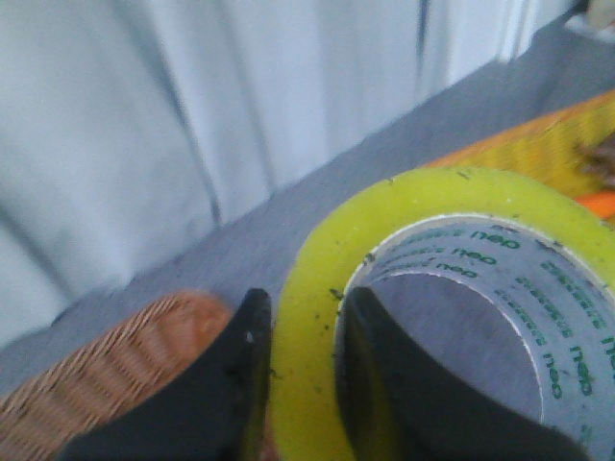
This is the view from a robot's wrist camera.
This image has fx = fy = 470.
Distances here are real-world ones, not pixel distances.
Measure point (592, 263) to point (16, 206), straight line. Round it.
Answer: 39cm
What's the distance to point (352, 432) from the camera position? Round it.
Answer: 6cm
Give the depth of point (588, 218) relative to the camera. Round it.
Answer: 12cm
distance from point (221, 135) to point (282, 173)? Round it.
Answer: 12cm
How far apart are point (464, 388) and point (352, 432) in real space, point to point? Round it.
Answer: 2cm
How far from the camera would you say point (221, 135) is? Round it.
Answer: 44cm
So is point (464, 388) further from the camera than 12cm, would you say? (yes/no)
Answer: no
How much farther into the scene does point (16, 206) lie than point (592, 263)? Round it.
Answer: 25cm
